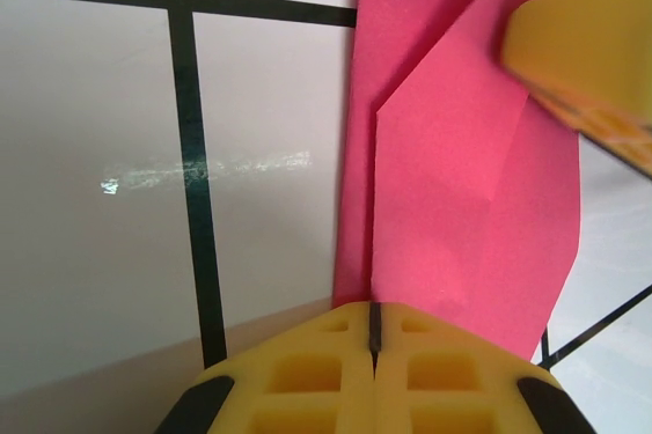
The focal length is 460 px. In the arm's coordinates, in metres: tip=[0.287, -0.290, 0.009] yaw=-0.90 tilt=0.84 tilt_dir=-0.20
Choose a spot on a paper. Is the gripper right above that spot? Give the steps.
Paper: pixel (459, 207)
Where the gripper would land: (363, 321)
Gap right in the picture: about 0.027 m
Gap up in the picture: about 0.023 m
Picture right, in the arm's axes = (cos(yaw), sin(yaw)) = (cos(-0.90), sin(-0.90)) = (0.622, -0.783)
Picture up, in the arm's axes = (-sin(yaw), cos(yaw)) = (0.783, 0.622)
Move = gap right * picture right + gap up * picture up = 0.027 * (0.622, -0.783) + 0.023 * (0.783, 0.622) = (0.035, -0.007) m
Target = tip + move = (0.287, -0.290) + (0.035, -0.007) = (0.322, -0.297) m
Length of the move = sqrt(0.035^2 + (-0.007)^2) = 0.036 m
Lined up (within 0.02 m)? 0.036 >= 0.02, so no
